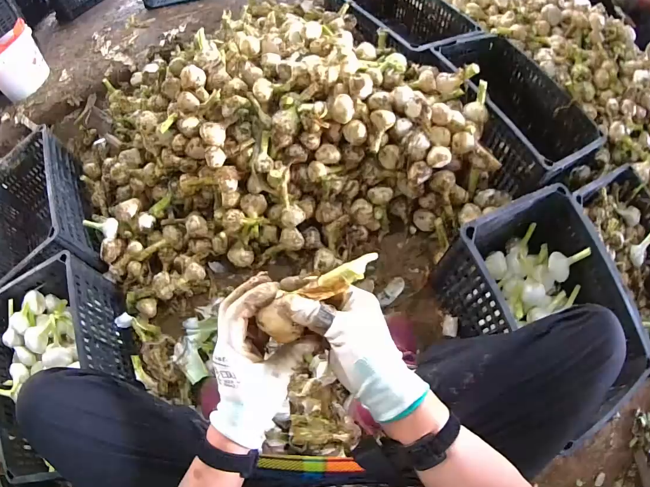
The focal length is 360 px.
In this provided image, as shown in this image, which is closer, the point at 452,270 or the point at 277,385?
the point at 277,385

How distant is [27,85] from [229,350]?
4.590ft

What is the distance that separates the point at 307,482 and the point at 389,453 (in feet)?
0.79

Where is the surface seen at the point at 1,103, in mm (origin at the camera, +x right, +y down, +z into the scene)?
(-1349, -604, 982)

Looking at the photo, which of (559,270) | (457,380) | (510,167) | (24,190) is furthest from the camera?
(24,190)

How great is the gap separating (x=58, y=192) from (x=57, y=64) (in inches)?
30.73

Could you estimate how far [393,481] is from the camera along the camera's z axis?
0.32m

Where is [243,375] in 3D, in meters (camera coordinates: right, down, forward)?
(-0.071, 0.119, 0.305)

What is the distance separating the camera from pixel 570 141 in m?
0.82

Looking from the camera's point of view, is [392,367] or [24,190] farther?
[24,190]

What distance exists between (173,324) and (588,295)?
914mm

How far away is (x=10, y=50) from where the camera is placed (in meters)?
0.78

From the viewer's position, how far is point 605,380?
1.020 feet

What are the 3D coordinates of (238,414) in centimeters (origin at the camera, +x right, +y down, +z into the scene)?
(-7.7, 15.8, 30.2)

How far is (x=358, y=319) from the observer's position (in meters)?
0.32

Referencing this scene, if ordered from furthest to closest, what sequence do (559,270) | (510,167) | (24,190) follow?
(24,190)
(510,167)
(559,270)

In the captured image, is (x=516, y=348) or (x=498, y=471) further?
(x=516, y=348)

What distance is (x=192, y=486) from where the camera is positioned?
27.4 cm

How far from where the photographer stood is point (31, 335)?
21.69 inches

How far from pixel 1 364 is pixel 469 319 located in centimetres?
102.1

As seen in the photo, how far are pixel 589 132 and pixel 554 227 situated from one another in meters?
0.35

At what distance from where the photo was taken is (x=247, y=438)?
30.6cm

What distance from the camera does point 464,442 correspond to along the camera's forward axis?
0.29 metres
